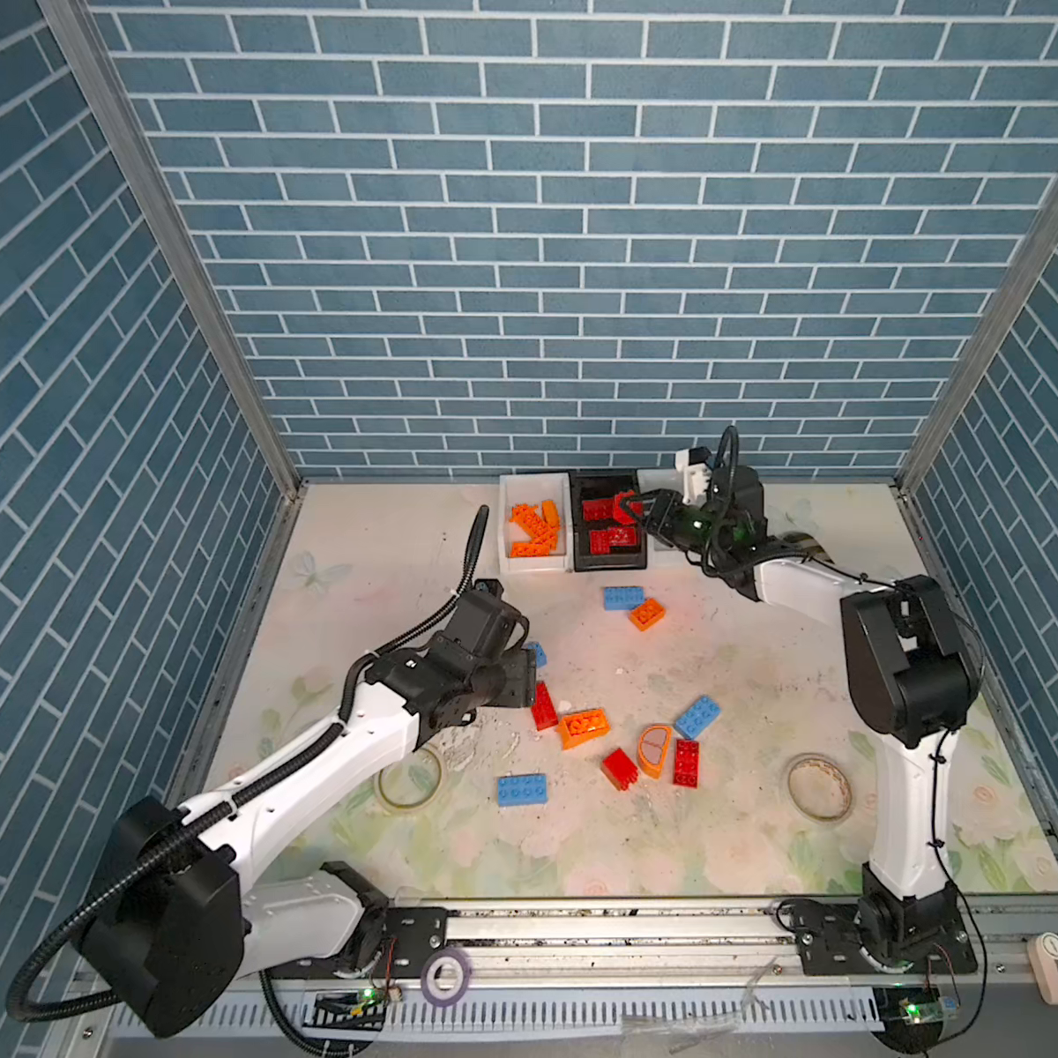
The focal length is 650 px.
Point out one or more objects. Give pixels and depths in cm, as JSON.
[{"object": "orange lego near bins", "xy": [648, 614], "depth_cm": 103.3}, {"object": "blue lego", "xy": [529, 789], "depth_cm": 85.3}, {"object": "orange arch lego", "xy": [653, 739], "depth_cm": 88.3}, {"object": "blue lego", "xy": [703, 714], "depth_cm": 92.5}, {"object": "red lego", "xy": [621, 770], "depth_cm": 86.7}, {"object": "blue lego near bins", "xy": [627, 597], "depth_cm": 104.7}]
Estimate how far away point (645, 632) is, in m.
1.023
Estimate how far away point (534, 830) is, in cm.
83.5
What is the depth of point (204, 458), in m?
0.990
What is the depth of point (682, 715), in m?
0.924
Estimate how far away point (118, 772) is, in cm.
80.1
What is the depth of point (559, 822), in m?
0.844
